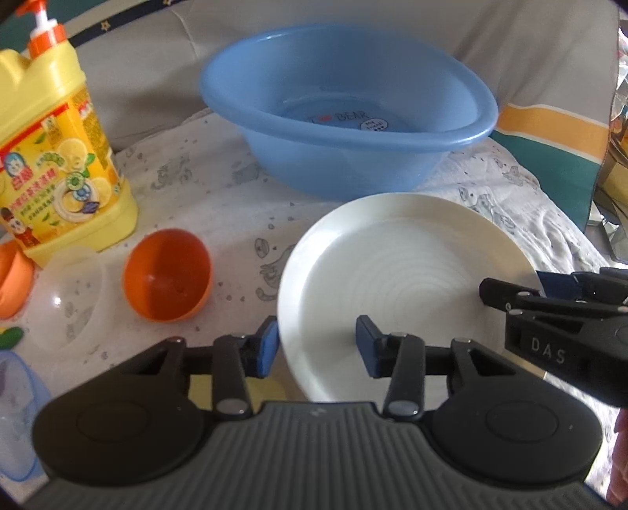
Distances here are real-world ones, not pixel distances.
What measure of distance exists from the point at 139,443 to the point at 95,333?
0.588ft

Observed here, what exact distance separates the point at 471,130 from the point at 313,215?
5.64 inches

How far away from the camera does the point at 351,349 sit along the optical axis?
0.158 metres

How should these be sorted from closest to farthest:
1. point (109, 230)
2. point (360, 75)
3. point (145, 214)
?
point (109, 230)
point (145, 214)
point (360, 75)

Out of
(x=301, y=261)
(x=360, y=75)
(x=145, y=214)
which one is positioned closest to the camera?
(x=301, y=261)

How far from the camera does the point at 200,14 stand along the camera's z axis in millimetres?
239

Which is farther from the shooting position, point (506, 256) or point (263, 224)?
point (263, 224)

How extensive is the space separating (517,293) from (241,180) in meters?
0.254

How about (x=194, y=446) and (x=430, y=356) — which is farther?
(x=430, y=356)

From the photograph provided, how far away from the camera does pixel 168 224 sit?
0.239m

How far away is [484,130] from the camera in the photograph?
0.174 m

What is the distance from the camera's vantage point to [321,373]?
0.150 m

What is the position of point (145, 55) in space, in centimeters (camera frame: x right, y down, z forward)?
(-20.7, -23.9, 24.9)

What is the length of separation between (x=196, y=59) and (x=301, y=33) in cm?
13.2

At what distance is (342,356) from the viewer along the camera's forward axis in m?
0.156

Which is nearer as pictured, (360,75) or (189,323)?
(189,323)

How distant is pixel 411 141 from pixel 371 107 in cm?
22.7

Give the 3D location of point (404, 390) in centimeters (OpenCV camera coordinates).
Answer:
(2.3, 3.6, 6.8)

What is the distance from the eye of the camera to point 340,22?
11.37 inches

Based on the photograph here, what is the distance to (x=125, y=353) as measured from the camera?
16.9 cm

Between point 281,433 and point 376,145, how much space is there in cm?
14.9

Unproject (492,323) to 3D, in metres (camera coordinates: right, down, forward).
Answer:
(0.115, 0.047, 0.162)

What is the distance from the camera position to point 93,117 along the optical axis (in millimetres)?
171
